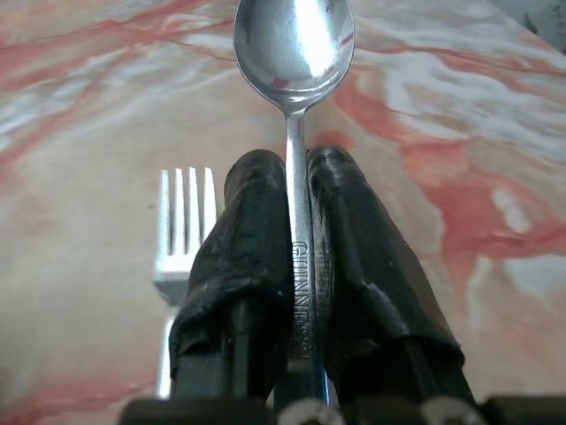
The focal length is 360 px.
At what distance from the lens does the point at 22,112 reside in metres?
0.197

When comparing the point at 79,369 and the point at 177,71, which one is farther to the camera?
the point at 177,71

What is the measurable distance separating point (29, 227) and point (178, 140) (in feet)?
0.242

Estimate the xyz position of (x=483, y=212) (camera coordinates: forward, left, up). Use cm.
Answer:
(14.9, -8.7, -0.2)

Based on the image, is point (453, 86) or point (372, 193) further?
point (453, 86)

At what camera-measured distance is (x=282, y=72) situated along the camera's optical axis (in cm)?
11.3

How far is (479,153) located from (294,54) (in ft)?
0.374

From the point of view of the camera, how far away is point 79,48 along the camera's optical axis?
24.9 cm

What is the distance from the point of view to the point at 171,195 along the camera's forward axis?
0.483 feet

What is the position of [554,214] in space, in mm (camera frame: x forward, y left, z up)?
(147, -117, -3)

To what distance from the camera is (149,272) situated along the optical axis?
127 millimetres

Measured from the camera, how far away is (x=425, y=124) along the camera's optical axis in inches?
7.36

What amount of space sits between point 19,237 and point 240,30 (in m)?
0.117

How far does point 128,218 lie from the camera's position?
143 mm

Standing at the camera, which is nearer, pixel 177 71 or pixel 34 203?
pixel 34 203

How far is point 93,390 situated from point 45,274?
0.049 m

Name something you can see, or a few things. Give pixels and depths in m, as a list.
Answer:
- fork (186, 221): 0.136 m
- spoon (294, 45): 0.113 m

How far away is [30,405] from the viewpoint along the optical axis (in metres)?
0.102
